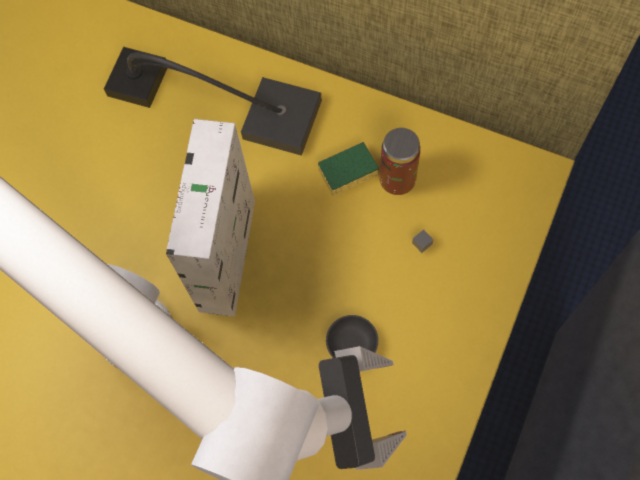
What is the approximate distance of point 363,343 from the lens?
1.402m

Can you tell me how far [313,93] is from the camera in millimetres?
1536

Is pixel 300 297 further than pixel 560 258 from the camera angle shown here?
No

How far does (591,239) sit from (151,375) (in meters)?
1.817

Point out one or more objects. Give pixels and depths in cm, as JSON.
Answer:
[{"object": "block", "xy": [422, 241], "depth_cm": 144.0}, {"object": "bowl", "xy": [351, 334], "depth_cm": 140.8}]

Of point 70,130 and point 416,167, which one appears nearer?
point 416,167

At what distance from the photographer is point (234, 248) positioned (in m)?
1.356

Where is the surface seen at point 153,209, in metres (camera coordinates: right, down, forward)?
(-0.282, -0.052, 1.504)

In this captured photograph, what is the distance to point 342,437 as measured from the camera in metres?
0.974

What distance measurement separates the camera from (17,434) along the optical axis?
137.4cm

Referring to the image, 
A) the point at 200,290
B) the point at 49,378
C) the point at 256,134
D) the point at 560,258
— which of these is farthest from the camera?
the point at 560,258

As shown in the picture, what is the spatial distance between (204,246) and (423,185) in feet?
1.540

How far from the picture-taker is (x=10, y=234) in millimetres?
864

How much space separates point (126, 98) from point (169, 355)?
2.721ft

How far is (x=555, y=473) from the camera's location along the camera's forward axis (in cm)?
152.1

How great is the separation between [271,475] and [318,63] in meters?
1.128

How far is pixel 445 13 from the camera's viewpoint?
1.473 meters

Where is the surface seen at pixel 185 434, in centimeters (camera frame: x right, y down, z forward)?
(-20.7, 29.9, 136.5)
